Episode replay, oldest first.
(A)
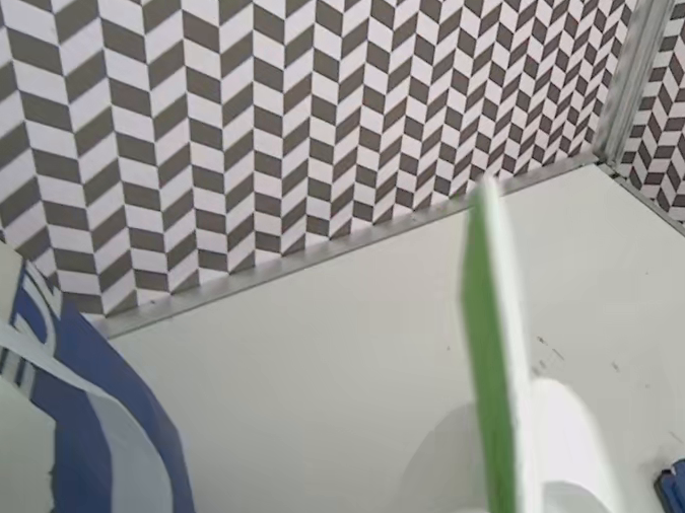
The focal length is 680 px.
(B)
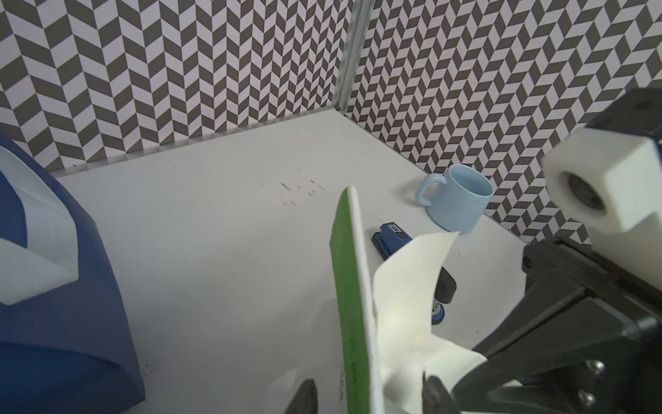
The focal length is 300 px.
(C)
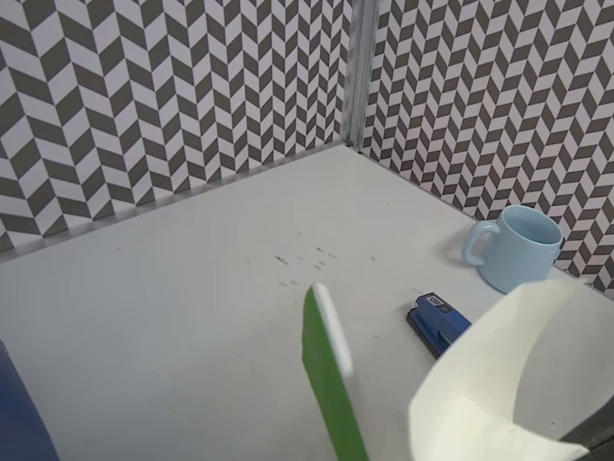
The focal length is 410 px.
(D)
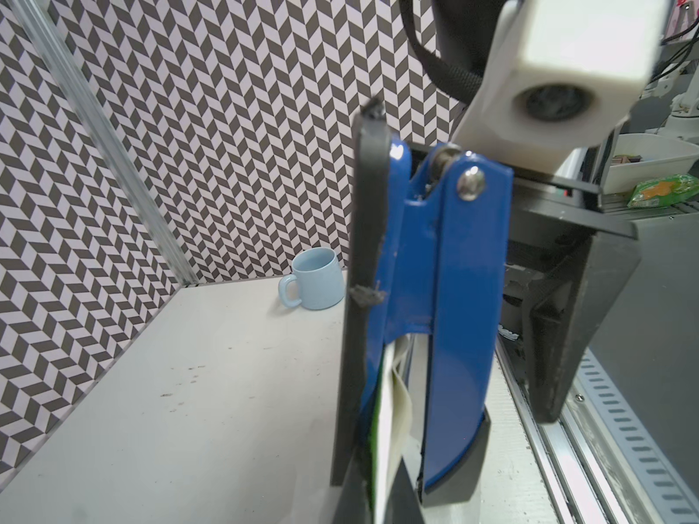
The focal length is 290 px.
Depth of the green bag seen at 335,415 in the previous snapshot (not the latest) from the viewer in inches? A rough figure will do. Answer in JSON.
{"answer_in": 4}

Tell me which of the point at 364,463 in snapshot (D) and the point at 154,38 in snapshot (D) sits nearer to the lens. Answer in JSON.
{"answer": "point at 364,463 in snapshot (D)"}

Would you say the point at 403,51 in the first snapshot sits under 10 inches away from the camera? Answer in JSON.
{"answer": false}

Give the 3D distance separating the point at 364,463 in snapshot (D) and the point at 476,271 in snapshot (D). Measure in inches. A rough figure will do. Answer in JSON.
{"answer_in": 2}

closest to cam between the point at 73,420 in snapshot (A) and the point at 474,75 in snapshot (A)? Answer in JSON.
{"answer": "point at 73,420 in snapshot (A)"}

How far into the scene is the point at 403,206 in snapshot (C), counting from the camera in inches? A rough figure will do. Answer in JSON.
{"answer_in": 26}

